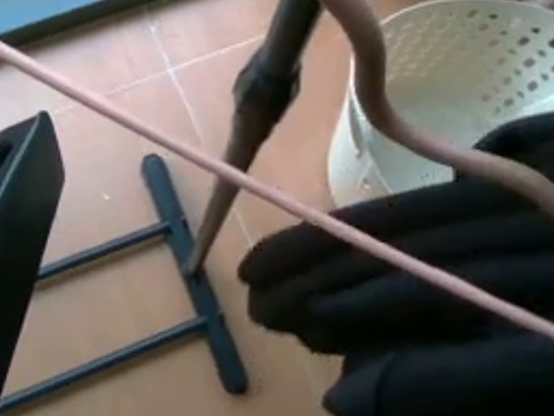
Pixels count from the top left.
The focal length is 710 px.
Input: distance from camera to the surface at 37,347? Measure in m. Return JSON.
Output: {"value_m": 1.063}
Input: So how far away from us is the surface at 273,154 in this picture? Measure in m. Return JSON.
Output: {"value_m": 1.220}
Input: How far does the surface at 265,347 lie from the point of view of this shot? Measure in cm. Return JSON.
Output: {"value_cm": 112.8}
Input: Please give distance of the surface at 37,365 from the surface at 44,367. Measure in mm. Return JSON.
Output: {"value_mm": 10}
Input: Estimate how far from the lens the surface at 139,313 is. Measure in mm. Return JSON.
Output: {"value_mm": 1098}
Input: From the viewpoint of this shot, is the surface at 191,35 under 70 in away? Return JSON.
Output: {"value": true}
